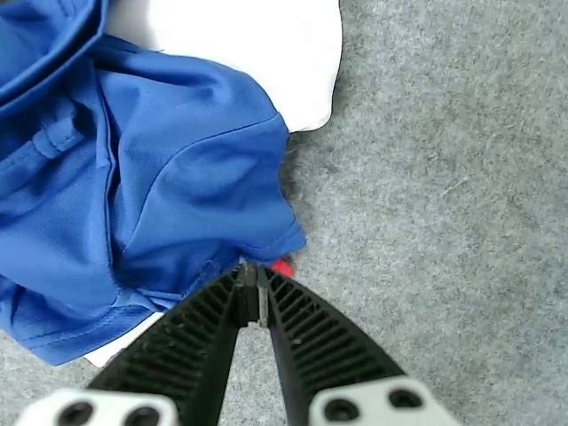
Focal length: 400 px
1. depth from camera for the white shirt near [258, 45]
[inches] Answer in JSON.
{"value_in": 7.4}
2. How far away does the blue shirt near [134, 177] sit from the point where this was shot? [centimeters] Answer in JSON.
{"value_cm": 16.6}
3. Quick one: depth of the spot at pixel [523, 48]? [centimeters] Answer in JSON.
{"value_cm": 23.5}
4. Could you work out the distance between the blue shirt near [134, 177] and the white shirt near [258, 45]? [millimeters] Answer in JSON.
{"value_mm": 84}
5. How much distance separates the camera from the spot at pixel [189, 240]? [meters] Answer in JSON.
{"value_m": 0.186}
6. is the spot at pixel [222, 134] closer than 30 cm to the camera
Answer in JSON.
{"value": true}
